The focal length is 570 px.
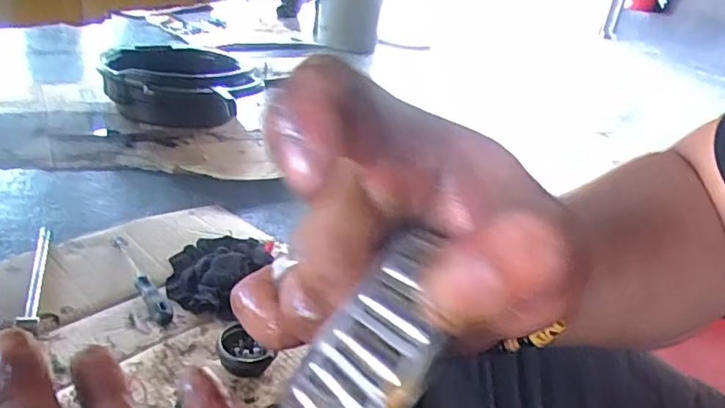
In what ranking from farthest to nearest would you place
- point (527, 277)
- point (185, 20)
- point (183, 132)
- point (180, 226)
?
1. point (185, 20)
2. point (183, 132)
3. point (180, 226)
4. point (527, 277)

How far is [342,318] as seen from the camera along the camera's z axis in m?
0.140

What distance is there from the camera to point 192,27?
95.21 inches

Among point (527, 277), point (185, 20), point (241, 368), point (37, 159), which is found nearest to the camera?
point (527, 277)

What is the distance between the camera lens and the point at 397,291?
0.142 metres

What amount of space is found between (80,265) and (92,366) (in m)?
0.702

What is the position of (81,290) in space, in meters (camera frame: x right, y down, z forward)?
(-0.387, 0.120, 0.786)

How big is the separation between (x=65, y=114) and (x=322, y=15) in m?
1.501

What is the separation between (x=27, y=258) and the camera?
0.818 m

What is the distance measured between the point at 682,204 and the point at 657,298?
0.203 ft

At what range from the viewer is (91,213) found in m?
1.024

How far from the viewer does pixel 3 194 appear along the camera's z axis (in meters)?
1.024

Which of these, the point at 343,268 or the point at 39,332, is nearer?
the point at 343,268

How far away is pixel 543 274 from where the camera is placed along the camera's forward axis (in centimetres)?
13.4

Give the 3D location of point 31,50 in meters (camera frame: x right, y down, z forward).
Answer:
(-1.029, -0.478, 1.772)

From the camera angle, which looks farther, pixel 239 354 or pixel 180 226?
pixel 180 226

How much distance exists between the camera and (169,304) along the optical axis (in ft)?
2.501

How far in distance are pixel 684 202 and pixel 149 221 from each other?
2.729ft

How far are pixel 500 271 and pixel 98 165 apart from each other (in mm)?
1200

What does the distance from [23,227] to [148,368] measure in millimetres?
437

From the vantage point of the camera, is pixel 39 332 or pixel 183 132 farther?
pixel 183 132

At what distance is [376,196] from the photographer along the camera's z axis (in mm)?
166

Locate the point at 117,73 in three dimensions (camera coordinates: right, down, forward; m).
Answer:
(-0.576, -0.307, 1.340)
